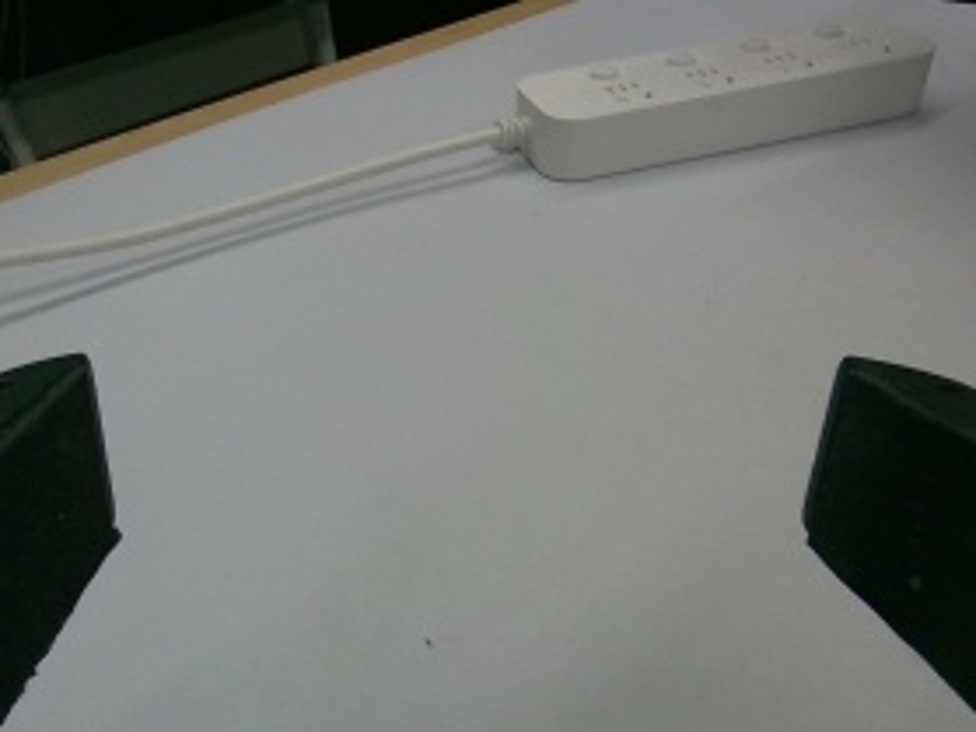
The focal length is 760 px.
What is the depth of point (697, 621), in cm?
18.8
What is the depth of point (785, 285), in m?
0.291
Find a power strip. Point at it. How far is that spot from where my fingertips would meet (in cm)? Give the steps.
Where the fingertips would meet: at (470, 434), depth ≈ 11.2 cm
Power strip: at (655, 110), depth ≈ 35.6 cm
Forward = object depth − fingertip depth = 35.6 − 11.2 = 24.4 cm
Right of the fingertips ≈ 10.9 cm
Down from the fingertips ≈ -14.8 cm
Total distance = √(forward² + right² + down²) = √(24.4² + 10.9² + (-14.8)²) = 30.5 cm
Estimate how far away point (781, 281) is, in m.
0.292
